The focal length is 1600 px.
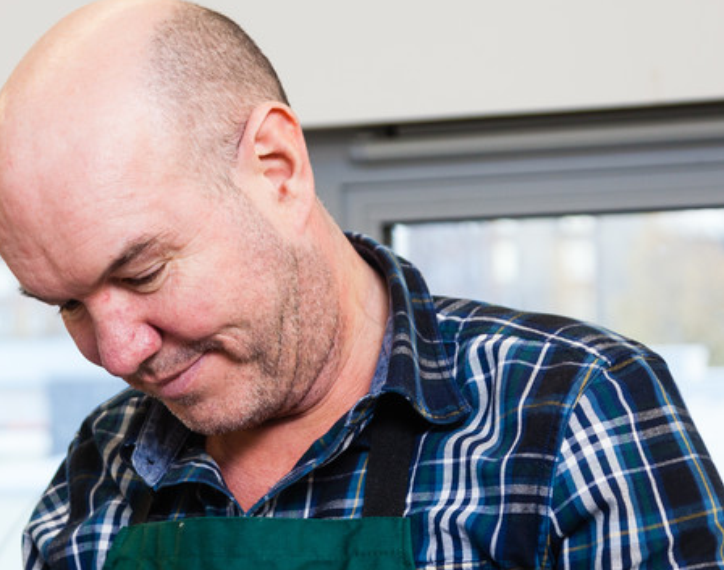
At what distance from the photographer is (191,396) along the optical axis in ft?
3.85

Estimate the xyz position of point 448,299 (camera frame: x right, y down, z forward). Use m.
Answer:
(0.07, 0.01, 1.34)

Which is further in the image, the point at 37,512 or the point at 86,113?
the point at 37,512

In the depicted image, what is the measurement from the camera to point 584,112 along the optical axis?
8.12ft

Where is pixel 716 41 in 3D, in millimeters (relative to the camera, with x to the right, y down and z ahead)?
(502, -345, 2337)

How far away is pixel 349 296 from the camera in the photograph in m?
1.30

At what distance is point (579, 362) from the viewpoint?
1.18 m

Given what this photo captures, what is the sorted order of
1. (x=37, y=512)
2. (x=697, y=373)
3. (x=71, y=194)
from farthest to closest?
(x=697, y=373)
(x=37, y=512)
(x=71, y=194)

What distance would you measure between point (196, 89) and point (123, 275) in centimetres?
14

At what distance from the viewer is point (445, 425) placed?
121cm

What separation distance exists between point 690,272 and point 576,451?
4.78 feet

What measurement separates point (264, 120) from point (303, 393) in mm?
213

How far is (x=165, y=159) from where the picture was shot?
1.10 metres

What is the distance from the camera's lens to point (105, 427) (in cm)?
143

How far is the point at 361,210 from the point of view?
2.65m

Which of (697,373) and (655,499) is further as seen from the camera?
(697,373)

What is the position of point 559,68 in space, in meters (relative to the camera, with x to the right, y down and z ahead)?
(0.29, -0.32, 2.41)

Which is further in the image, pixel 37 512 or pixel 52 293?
pixel 37 512

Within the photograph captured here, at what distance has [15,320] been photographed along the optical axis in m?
2.96

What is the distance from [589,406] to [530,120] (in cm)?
141

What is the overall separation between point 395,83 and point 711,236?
21.4 inches

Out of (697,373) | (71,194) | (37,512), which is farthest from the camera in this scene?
(697,373)

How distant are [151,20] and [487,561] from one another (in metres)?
0.46
